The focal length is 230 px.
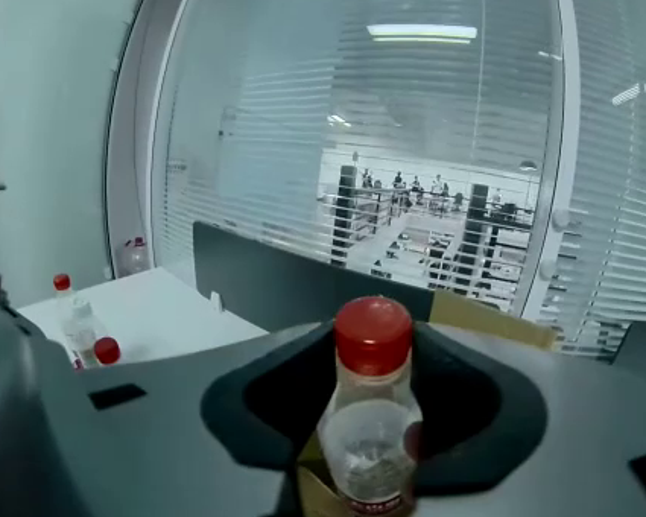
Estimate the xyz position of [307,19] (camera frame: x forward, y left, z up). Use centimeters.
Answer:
(39.0, 7.2, 58.5)

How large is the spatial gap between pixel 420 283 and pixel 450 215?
0.158m

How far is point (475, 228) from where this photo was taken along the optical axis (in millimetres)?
373

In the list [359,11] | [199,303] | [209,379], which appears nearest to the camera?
[209,379]

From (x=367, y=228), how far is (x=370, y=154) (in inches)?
6.39

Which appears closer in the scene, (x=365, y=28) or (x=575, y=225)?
(x=575, y=225)

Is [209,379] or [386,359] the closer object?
[209,379]

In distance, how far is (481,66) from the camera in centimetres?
26.3

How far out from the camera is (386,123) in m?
0.397

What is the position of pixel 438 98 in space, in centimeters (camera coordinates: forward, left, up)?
(32.7, -21.2, 30.2)

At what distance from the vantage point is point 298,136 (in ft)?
1.672

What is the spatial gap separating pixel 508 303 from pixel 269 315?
555 mm

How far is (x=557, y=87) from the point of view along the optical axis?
198mm

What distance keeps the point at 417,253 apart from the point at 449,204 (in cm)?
12.1

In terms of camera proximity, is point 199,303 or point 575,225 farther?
point 199,303

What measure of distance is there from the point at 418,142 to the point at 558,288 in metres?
0.398

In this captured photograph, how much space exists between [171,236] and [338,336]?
98.8cm

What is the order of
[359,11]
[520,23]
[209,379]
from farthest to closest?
[359,11] > [520,23] > [209,379]

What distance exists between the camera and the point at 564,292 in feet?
0.956

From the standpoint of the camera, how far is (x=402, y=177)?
41.7 centimetres

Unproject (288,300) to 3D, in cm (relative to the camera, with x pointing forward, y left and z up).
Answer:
(56.4, 8.4, -10.0)

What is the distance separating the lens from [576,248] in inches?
10.33

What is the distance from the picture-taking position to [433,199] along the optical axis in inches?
15.68
